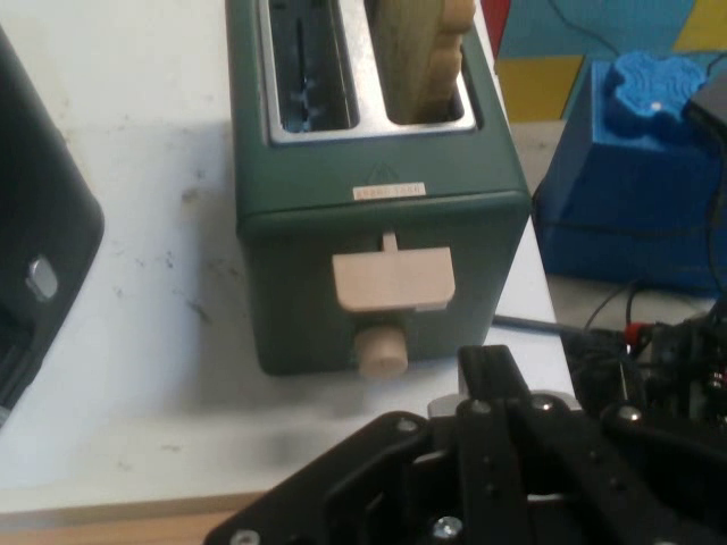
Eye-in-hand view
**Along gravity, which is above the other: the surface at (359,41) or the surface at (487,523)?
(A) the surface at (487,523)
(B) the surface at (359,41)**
A

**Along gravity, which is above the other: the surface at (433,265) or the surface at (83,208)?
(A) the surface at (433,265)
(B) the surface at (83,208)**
A

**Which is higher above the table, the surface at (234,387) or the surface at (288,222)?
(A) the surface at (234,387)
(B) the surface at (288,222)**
B

